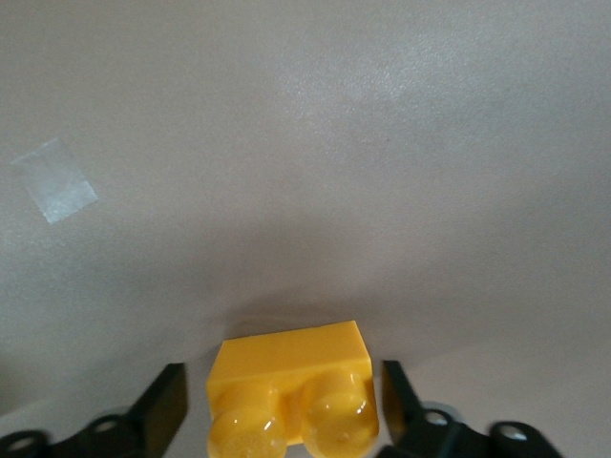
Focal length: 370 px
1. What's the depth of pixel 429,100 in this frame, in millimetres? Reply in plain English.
Measured from the camera, pixel 429,100 is 162 millimetres away.
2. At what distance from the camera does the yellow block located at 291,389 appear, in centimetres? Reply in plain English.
The depth of the yellow block located at 291,389 is 13.8 centimetres.
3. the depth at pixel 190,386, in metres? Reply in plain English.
The range from the camera to pixel 190,386 is 0.172 metres.
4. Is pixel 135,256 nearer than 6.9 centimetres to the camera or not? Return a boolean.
False
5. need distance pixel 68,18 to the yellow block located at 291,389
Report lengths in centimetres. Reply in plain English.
Going straight from pixel 68,18 to the yellow block located at 291,389 covers 17.0 centimetres.
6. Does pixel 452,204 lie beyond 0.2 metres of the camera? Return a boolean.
False
